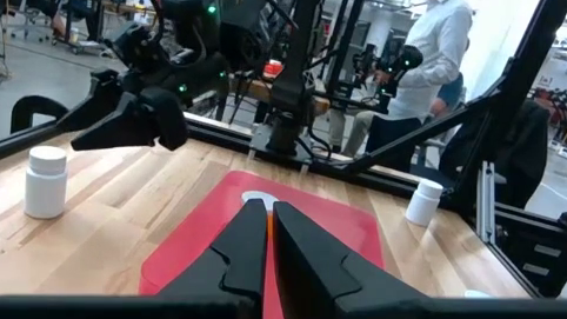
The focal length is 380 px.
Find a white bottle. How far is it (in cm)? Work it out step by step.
Pixel: (45, 171)
Edge pixels: (44, 218), (48, 146)
Size in the image = √((48 − 44)² + (218 − 146)²) = 72 px
Real size ≈ 7.9 cm
Distance from the camera = focal length × real size / size in the image = 380 × 7.9 / 72 = 41.7 cm
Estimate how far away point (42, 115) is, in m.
0.674
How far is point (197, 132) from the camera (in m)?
0.778
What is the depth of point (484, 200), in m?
0.661
